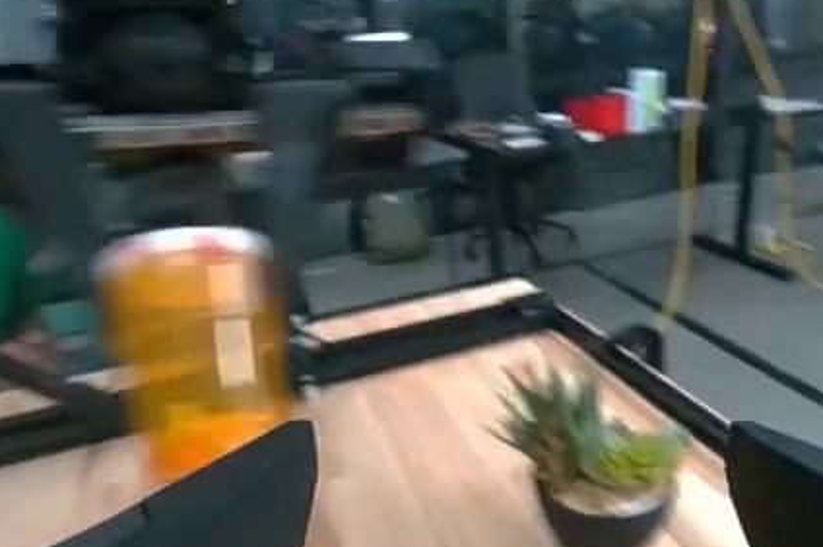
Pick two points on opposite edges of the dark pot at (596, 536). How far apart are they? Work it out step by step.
True span ≈ 7.6 cm
Edge pixels: (546, 517), (658, 528)
Span in the image = √((658 - 546)² + (528 - 517)²) = 113 px
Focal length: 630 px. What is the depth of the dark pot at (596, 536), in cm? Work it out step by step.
Distance = focal length · true span / span in the image = 630 · 7.6 / 113 = 42.4 cm
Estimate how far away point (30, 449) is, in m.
0.62
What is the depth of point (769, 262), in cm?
308.5
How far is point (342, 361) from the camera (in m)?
0.73
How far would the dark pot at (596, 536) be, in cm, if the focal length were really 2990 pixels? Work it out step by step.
Distance = focal length · true span / span in the image = 2990 · 7.6 / 113 = 201.1 cm
